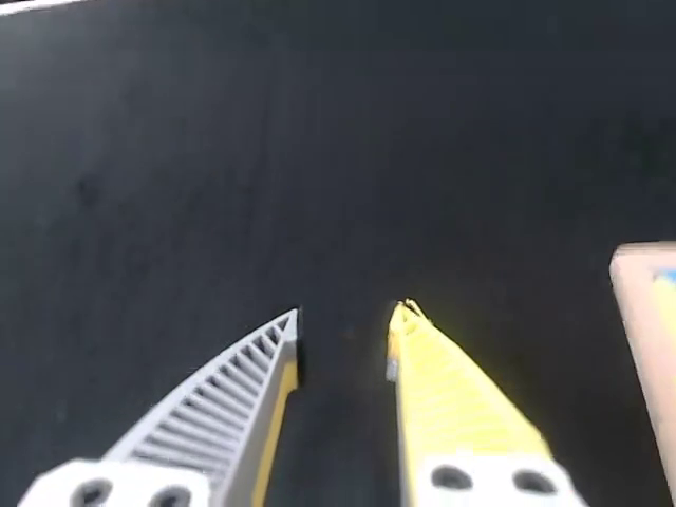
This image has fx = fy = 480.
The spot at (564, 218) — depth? That's 20.5 centimeters.
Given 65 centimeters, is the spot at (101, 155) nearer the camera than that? yes
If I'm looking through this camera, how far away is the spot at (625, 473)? I'd say 15.0 centimeters.
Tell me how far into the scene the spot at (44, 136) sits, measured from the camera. Around 29.6 centimeters.
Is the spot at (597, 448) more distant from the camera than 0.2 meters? no
